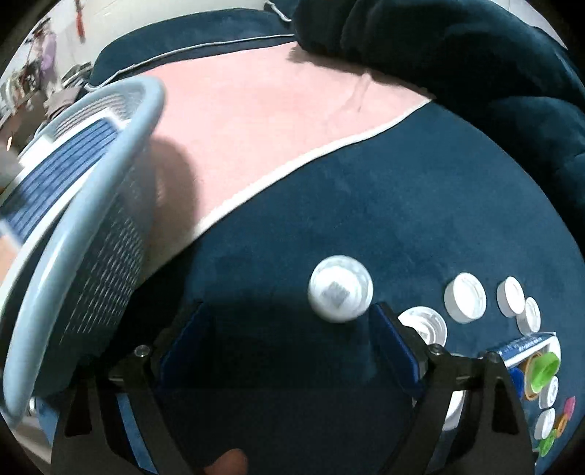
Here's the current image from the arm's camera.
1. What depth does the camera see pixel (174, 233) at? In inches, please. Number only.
4.9
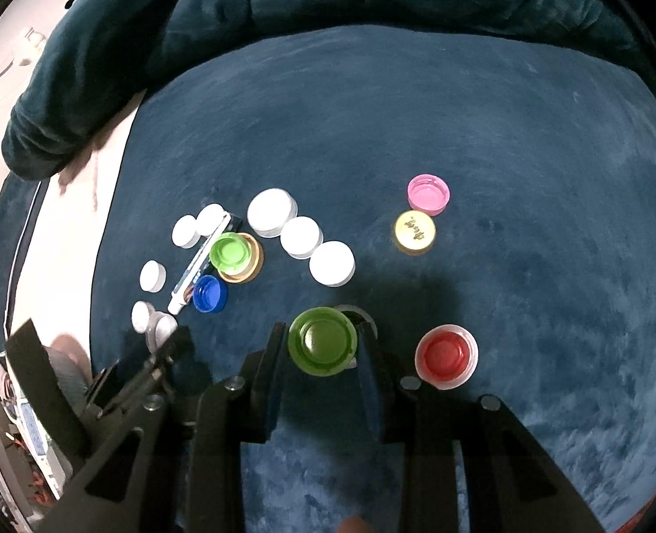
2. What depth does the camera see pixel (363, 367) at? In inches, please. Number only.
3.9
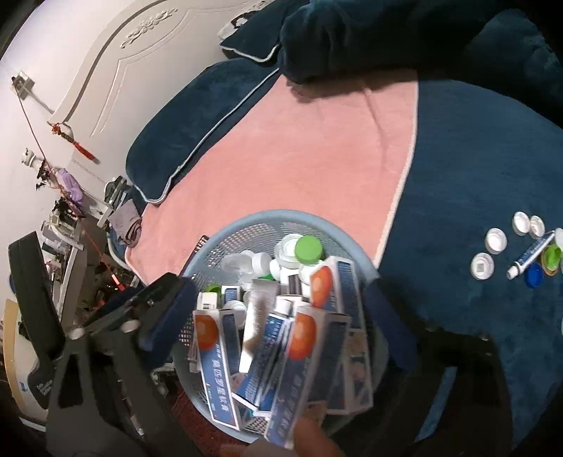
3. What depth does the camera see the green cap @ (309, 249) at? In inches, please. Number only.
8.6
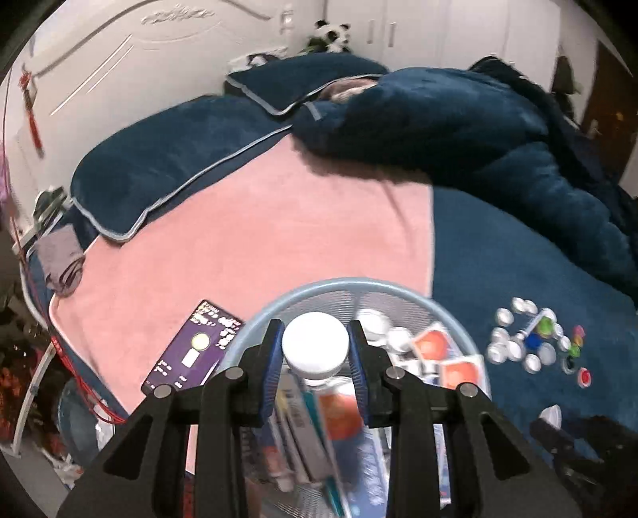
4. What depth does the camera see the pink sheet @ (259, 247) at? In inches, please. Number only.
15.0
